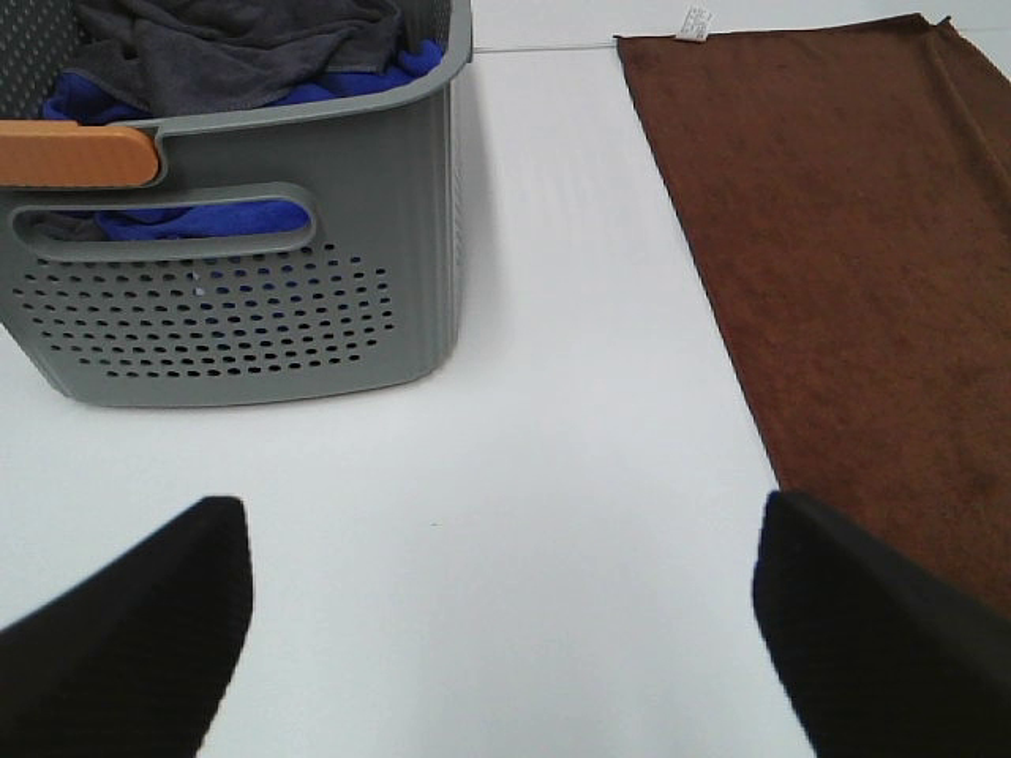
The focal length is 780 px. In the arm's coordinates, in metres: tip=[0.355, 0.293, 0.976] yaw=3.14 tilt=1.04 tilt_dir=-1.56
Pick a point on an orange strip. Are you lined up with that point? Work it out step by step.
Orange strip: at (78, 155)
Going straight down, the gripper lands: below the image
Gap right in the image ~ -0.151 m
Gap up in the image ~ 0.179 m
Image right, in the arm's axes = (cos(yaw), sin(yaw)) = (cos(3.14), sin(3.14)) = (-1.000, 0.002)
Image up, in the arm's axes = (-sin(yaw), cos(yaw)) = (-0.002, -1.000)
Move = gap right * image right + gap up * image up = -0.151 * (-1.000, 0.002) + 0.179 * (-0.002, -1.000) = (0.151, -0.179) m
Goal = tip + move = (0.355, 0.293) + (0.151, -0.179) = (0.506, 0.114) m
Length of the move = sqrt(0.151**2 + (-0.179)**2) = 0.234 m
Lined up (within 0.02 m)? 0.234 >= 0.02, so no
